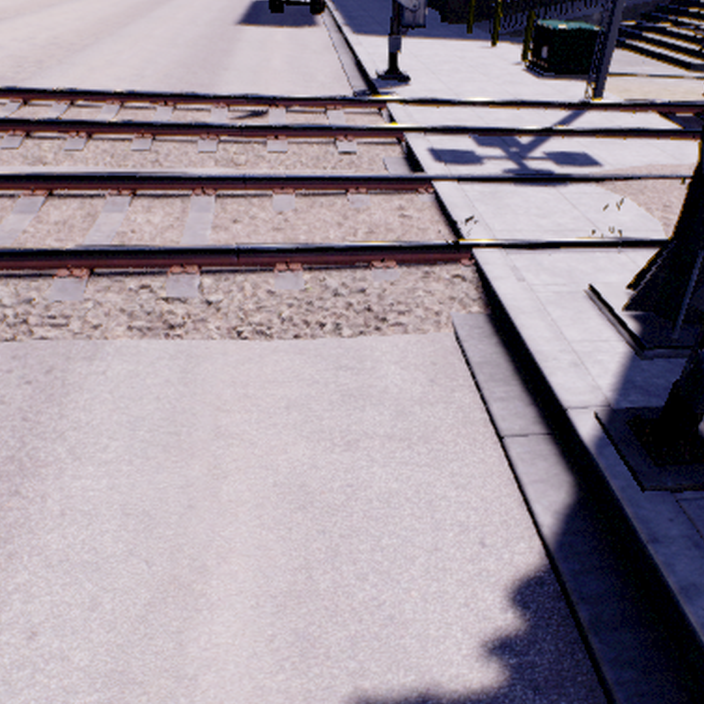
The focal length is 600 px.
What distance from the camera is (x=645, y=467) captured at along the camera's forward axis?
3288 mm

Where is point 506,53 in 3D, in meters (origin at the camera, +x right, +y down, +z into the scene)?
(4.67, -8.83, 18.00)

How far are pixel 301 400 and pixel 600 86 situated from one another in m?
11.4

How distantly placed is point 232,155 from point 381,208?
299 cm

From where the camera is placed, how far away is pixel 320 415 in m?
4.19

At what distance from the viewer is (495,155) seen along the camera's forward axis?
28.9 ft

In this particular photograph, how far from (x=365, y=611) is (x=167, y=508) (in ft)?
4.31

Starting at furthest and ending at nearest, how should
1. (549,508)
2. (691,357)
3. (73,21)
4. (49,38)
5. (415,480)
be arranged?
1. (73,21)
2. (49,38)
3. (415,480)
4. (549,508)
5. (691,357)

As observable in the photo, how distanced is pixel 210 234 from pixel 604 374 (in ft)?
14.0

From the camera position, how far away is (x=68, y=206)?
23.3 ft

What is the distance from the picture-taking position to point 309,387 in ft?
14.6

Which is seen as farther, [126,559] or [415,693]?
[126,559]

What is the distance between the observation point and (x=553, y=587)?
3.01 m

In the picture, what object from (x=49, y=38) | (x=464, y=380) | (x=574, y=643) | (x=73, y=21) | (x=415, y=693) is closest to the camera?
(x=415, y=693)

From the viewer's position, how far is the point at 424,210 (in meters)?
7.19

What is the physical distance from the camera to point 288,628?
2.84 metres

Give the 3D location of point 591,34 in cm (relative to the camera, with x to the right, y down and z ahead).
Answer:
(578, -758, 1439)

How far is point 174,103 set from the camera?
36.3 ft

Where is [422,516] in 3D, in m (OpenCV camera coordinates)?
(0.42, 0.97, 3.42)

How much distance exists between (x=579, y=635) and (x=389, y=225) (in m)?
4.95

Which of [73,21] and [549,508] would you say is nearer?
[549,508]

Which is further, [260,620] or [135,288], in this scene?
[135,288]

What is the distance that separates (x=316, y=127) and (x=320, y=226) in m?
3.43
